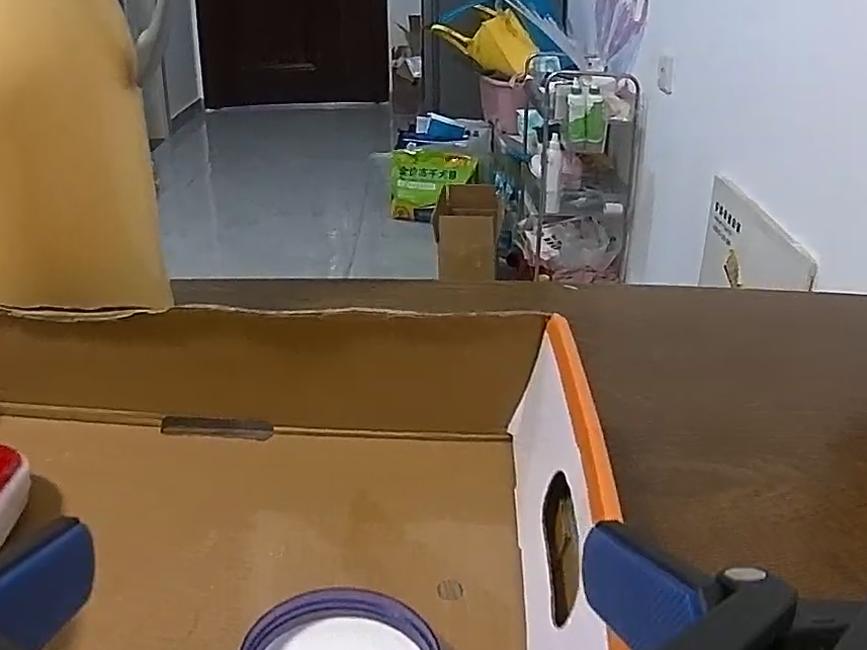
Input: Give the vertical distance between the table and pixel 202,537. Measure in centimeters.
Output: It's 0.0 cm up.
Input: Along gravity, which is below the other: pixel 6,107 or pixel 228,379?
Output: It's pixel 228,379.
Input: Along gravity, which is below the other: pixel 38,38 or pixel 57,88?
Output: It's pixel 57,88.
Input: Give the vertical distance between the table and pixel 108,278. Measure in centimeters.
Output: It's 4.7 cm up.
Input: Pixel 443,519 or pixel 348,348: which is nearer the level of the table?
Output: It's pixel 443,519.
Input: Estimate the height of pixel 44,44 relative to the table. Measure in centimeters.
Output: Its height is 18.7 cm.
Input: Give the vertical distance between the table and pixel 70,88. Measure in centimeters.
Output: It's 16.1 cm up.
